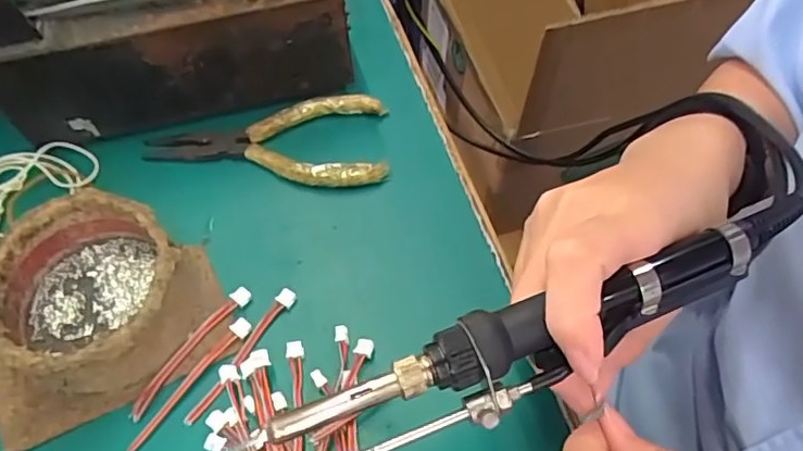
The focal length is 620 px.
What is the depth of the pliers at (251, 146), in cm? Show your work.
Opposite edges: (144, 157), (385, 109)
True size across the view: about 13.6 cm
Size in the image = sqrt((385 - 144)^2 + (157 - 109)^2) = 246 px
Depth = focal length * true size / size in the image = 620 * 13.6 / 246 = 34.3 cm
